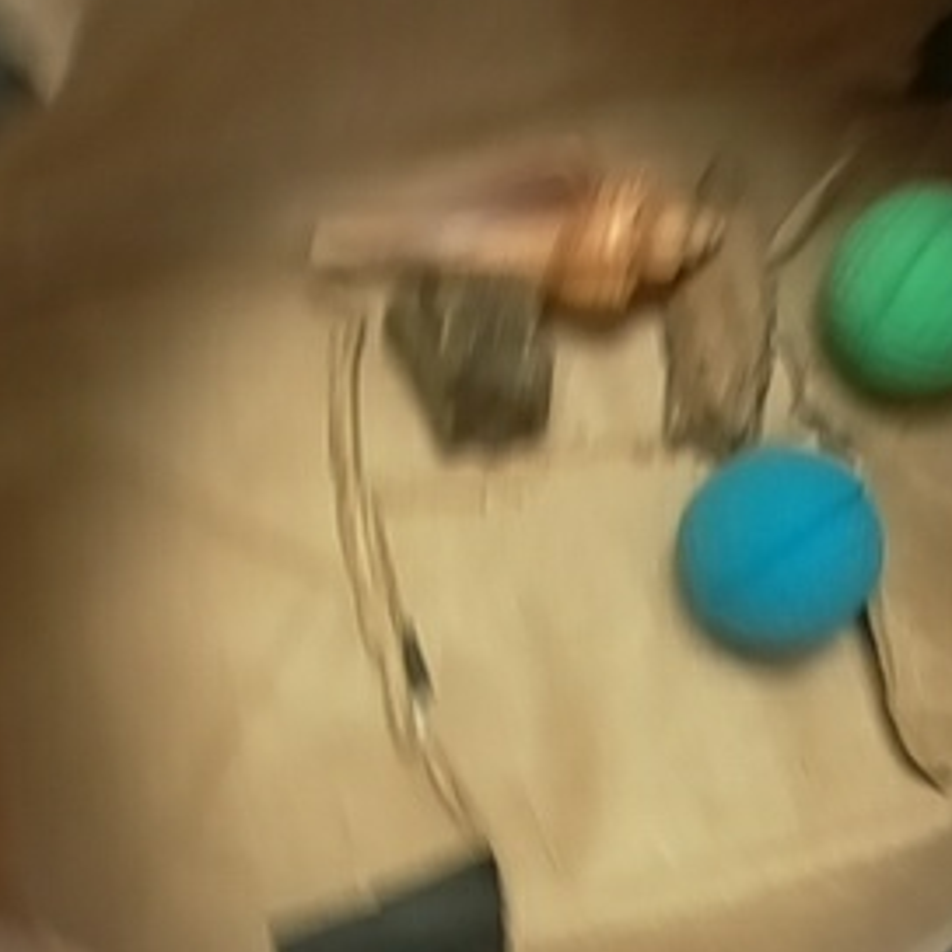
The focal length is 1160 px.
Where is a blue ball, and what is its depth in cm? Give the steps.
Position in the image: (778, 551)
Edges: (677, 553), (880, 553)
Apparent size = 880 - 677 = 203 px
Real size ≈ 3.8 cm
Depth = focal length · real size / apparent size = 1160 · 3.8 / 203 = 21.7 cm
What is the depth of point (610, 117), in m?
0.253
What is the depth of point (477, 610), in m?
0.242
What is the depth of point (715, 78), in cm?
25.3
